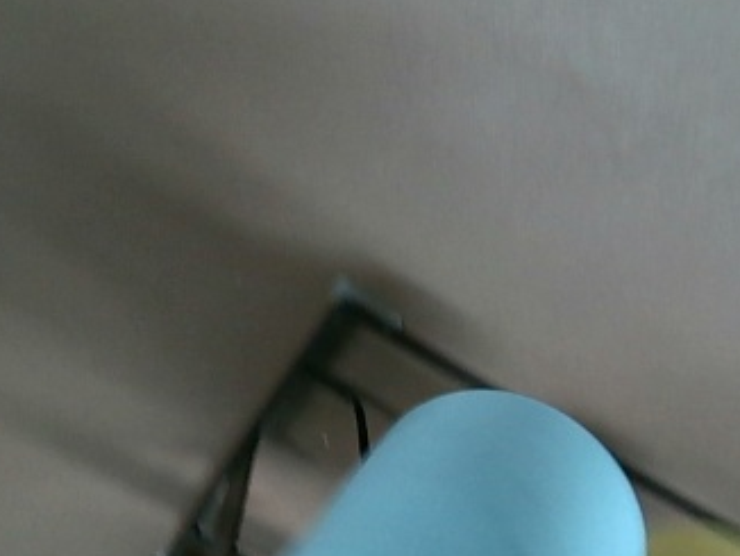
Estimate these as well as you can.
what is distance of pixel [155, 223] to the camera 0.302 m
Looking at this photo, what's the depth of pixel [180, 305]? 0.313 m
Which is closest to the camera between pixel [700, 180] and pixel [555, 550]? Pixel [555, 550]
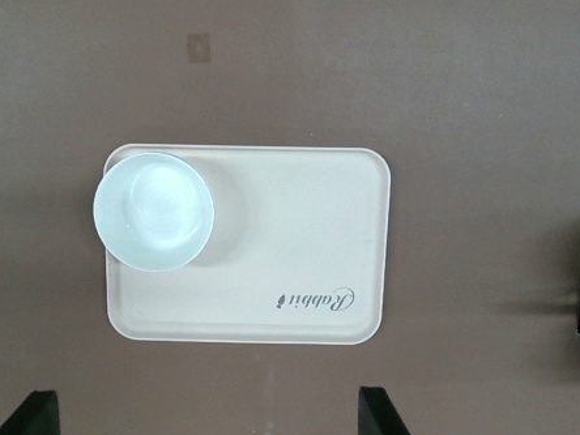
what is distance of pixel [28, 58] to the camera 0.509 m
Looking at this photo, what's the depth of the bowl located at [154, 210]? 0.530 m
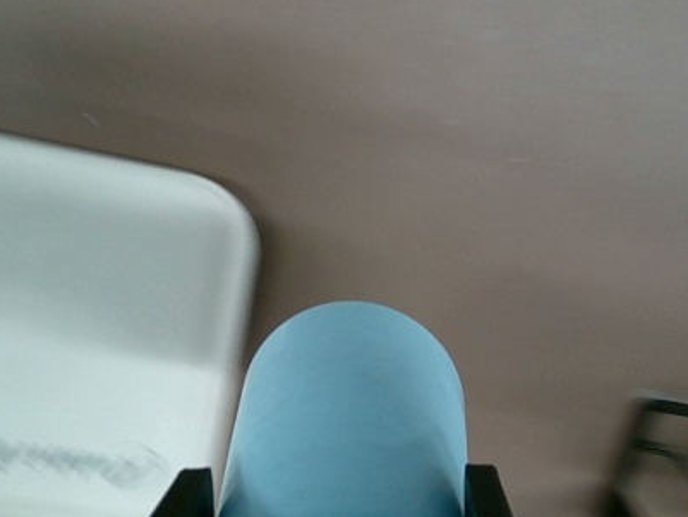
what is distance of the blue cup located at [344, 462] to the camera 0.145 m
Looking at this photo, what's the depth of pixel [424, 510]? 0.139 m
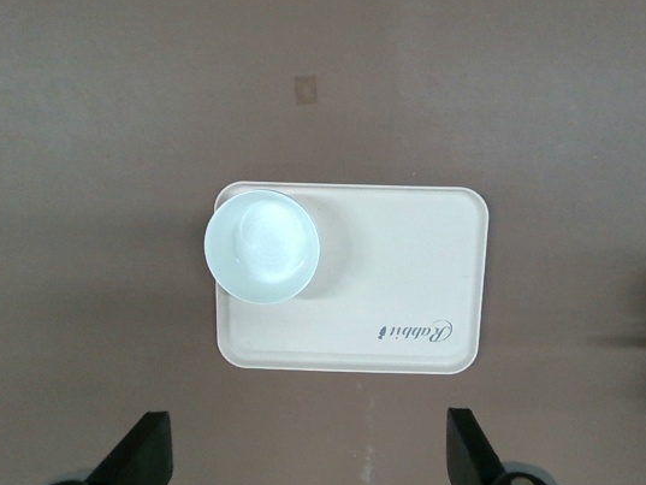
what is distance of pixel [195, 108] to the camera 0.522 m
Looking at this photo, what's the depth of the tray located at [409, 261]? 0.538 m
